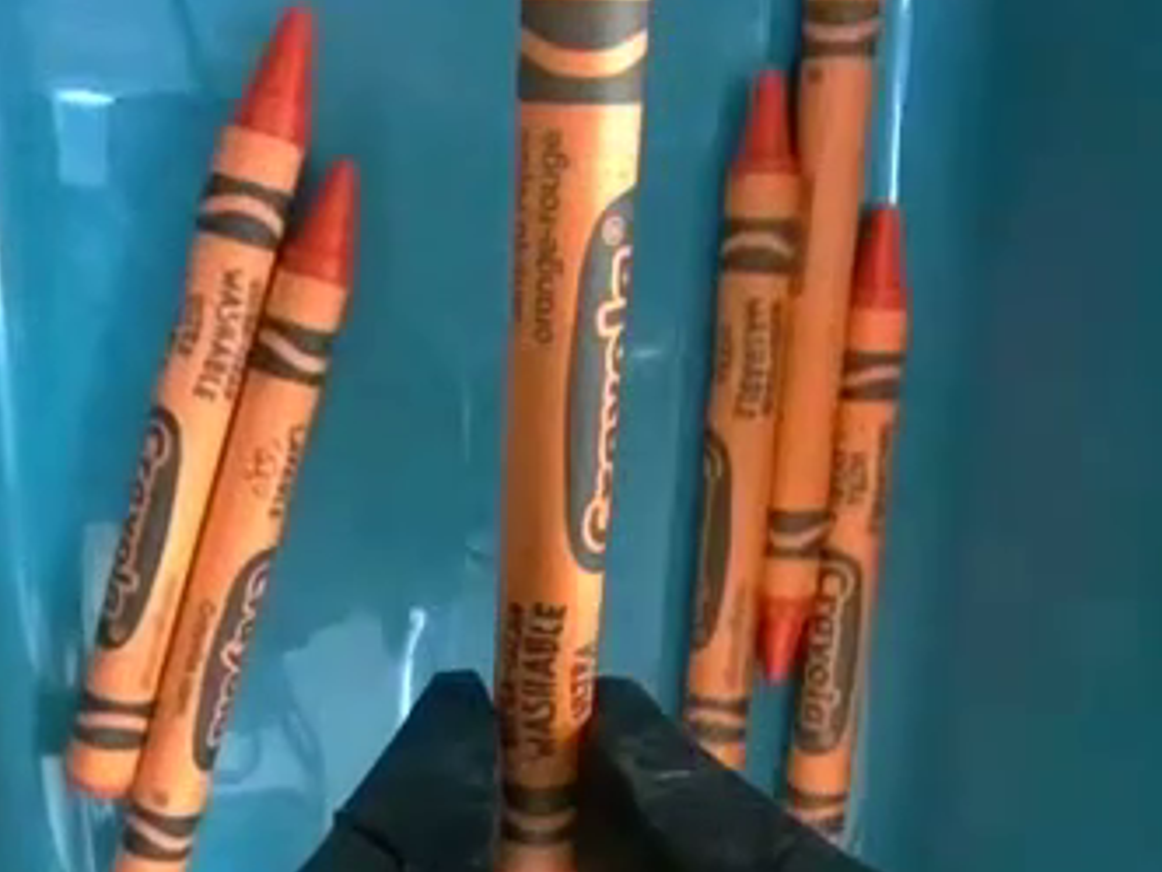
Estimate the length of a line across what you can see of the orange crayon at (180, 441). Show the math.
Actual span ≈ 9.1 cm
Opposite edges: (87, 789), (298, 8)
Apparent span = √((298 − 87)² + (789 − 8)²) = 809 px
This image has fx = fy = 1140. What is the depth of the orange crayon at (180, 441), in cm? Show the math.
Depth = focal length × actual span ÷ apparent span = 1140 × 9.1 ÷ 809 = 12.8 cm
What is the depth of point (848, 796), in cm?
16.0
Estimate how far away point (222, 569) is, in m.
0.13
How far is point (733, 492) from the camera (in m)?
0.14
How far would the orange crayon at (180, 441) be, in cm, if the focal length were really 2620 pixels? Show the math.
Depth = focal length × actual span ÷ apparent span = 2620 × 9.1 ÷ 809 = 29.5 cm
